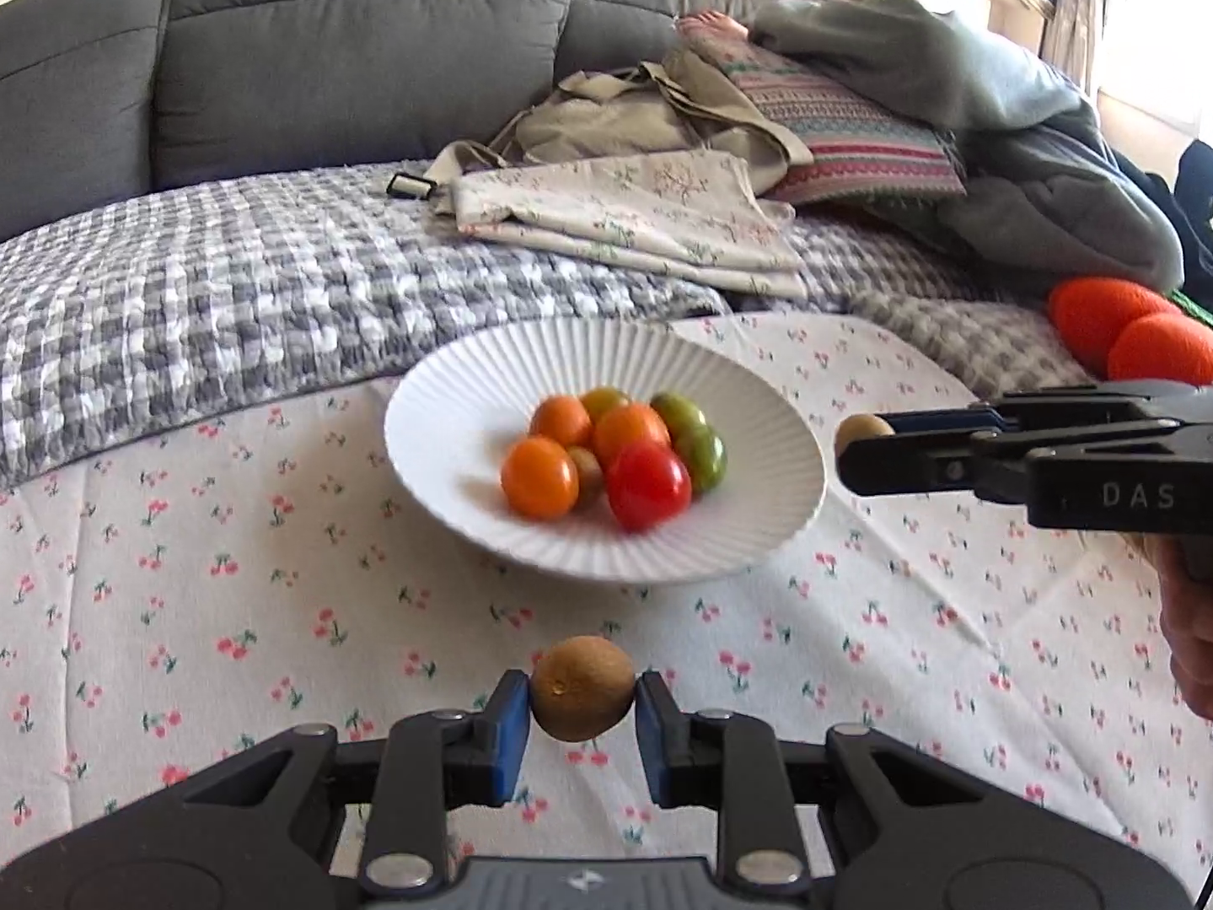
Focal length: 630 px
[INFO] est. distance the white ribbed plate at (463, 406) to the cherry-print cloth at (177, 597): 17 centimetres
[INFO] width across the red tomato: 4 centimetres
